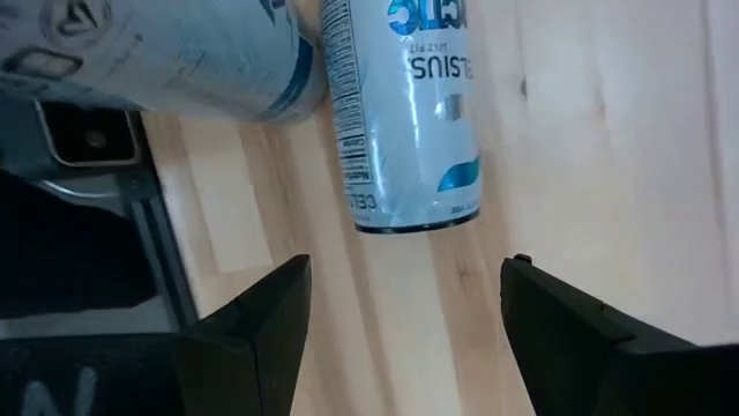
Measured in 3D, the distance from point (682, 104) to point (708, 264) is 3.0 inches.
Measured in 3D, the distance from point (631, 150) to point (337, 240) is 5.8 inches.
Measured in 3D, the distance from point (691, 65) to point (619, 220) is 2.8 inches.
